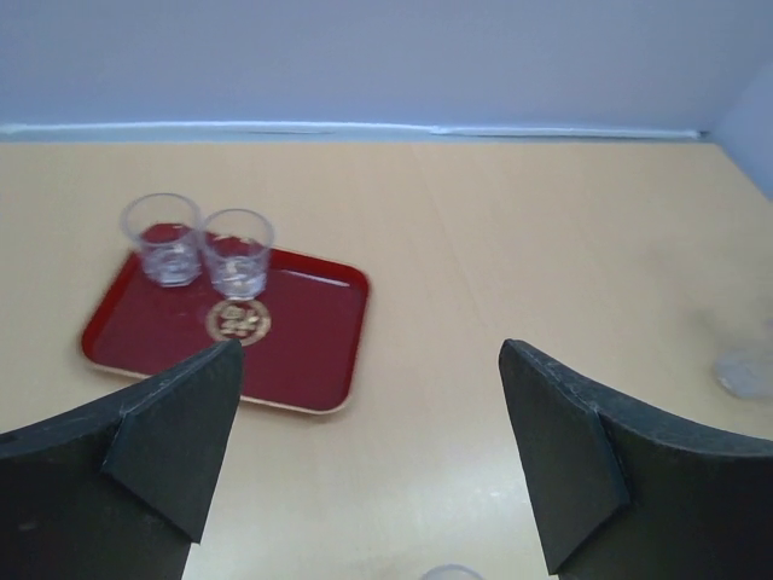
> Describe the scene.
A dark red tray with a gold emblem lies on a light wood table, with two clear cups at its back edge. More clear objects are partly visible at the right and bottom edges, and two dark gripper fingers reach in from the lower corners. A plain bluish-grey wall or panel stands behind the table.
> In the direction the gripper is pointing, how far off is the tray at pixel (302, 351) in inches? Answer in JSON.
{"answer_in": 6.1}
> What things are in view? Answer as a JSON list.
["tray", "clear cups", "table", "gripper fingers", "wall or panel"]
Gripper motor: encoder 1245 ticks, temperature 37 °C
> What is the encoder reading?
1245 ticks
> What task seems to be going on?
Putting clear cups on a tray
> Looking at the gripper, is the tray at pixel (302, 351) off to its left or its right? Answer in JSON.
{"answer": "left"}
